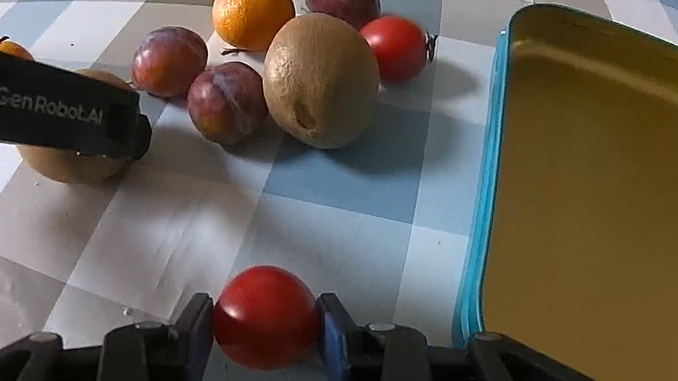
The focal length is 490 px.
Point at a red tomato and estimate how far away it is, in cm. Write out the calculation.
Pixel: (265, 315)
Opposite edges: (265, 265), (265, 369)
Apparent span = 369 - 265 = 104 px
True span ≈ 2.8 cm
Distance = focal length × true span / apparent span = 490 × 2.8 / 104 = 13.2 cm
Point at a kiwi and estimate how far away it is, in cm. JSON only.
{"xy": [70, 167], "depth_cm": 19.3}
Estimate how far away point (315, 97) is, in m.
0.185
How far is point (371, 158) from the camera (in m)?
0.213
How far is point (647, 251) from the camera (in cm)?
16.8
